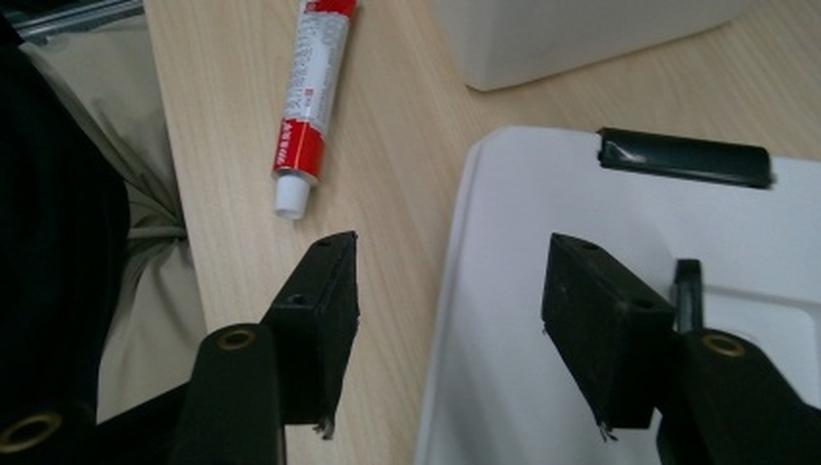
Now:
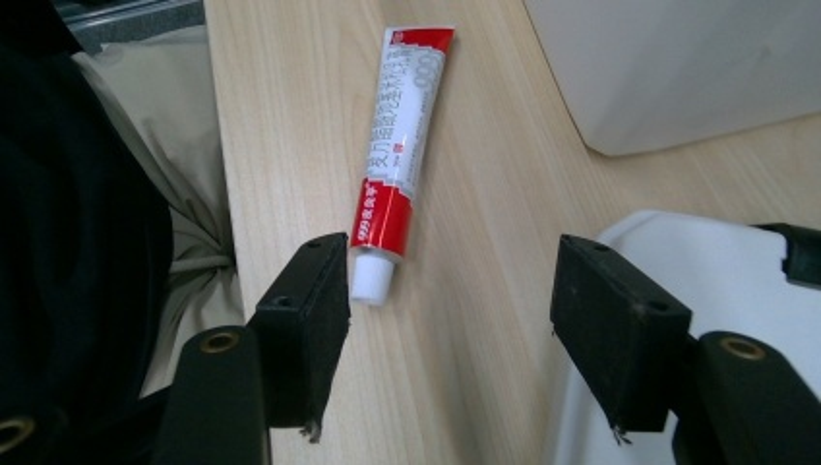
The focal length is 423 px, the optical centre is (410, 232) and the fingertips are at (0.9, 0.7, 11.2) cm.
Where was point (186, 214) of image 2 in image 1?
[141, 188]
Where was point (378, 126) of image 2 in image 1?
[293, 77]
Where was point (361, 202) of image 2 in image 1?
[280, 136]
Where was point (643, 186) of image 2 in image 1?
[513, 114]
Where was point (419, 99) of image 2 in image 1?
[326, 54]
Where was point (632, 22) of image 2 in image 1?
out of view
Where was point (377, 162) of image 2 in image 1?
[292, 105]
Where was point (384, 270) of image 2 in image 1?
[302, 189]
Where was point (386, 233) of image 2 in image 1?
[301, 157]
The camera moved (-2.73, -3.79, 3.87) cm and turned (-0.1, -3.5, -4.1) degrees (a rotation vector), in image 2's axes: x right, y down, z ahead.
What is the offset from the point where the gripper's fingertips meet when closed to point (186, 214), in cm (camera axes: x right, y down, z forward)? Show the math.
In image 1: (141, 188)
Lens distortion: small
Without the rotation = (141, 188) rotated by (0.1, 3.5, 4.1) degrees = (180, 171)
Disparity in y = 171 − 214 = -43 px
Pixels from centre = 171 − 232 = -61 px
Depth = (focal length × move down − pixels from centre × move ahead) / disparity = (423 × (-3.79) − (-61) × 3.87) / (-43) = (-1603.17 − (-236.07)) / (-43) = -1367.1 / (-43) = 31.8 cm
Right of the camera = (x − centre x) × depth / focal length = (186 − 410) × 31.8 / 423 = -16.8 cm
Down from the camera = (y − centre y) × depth / focal length = (214 − 232) × 31.8 / 423 = -1.4 cm
Offset = (right, down, depth) − fingertips = (-16.8, -1.4, 31.8) − (0.9, 0.7, 11.2) = (-17.7, -2.1, 20.6) cm
Would closing now pinch that exact spot? no
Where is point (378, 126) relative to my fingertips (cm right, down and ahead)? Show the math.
In image 1: (293, 77)
Lens distortion: small
Without the rotation = (293, 77) rotated by (0.1, 3.5, 4.1) degrees = (331, 71)
Disparity in y = 71 − 126 = -55 px
Pixels from centre = 71 − 232 = -161 px
Depth = (focal length × move down − pixels from centre × move ahead) / disparity = (423 × (-3.79) − (-161) × 3.87) / (-55) = (-1603.17 − (-623.07)) / (-55) = -980.1 / (-55) = 17.8 cm
Right of the camera = (x − centre x) × depth / focal length = (378 − 410) × 17.8 / 423 = -1.3 cm
Down from the camera = (y − centre y) × depth / focal length = (126 − 232) × 17.8 / 423 = -4.5 cm
Offset = (right, down, depth) − fingertips = (-1.3, -4.5, 17.8) − (0.9, 0.7, 11.2) = (-2.2, -5.2, 6.6) cm
Would closing now pinch that exact spot? no
